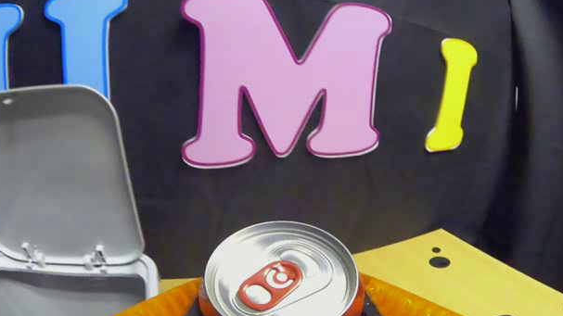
Answer this for the image: the spot at pixel (54, 272) closer to the camera than the spot at pixel (473, 269)? yep
Is distance camera to the spot at pixel (317, 225) smaller than 40 centimetres? nope
How far does the camera sit from the spot at pixel (261, 239)? 11.4 centimetres
Compute the depth of the spot at pixel (280, 208) in camera coordinates. 55.7 centimetres
how far between the spot at pixel (157, 107) and the spot at pixel (195, 221) 24.1 centimetres
Out of the spot at pixel (195, 221) and the spot at pixel (157, 107), which one is the farther away? the spot at pixel (195, 221)
For the log: distance between the spot at pixel (261, 239) and the spot at pixel (317, 225)? 52.0 centimetres
I want to know how far the spot at pixel (280, 208) is from the spot at pixel (473, 269). 53.6 centimetres
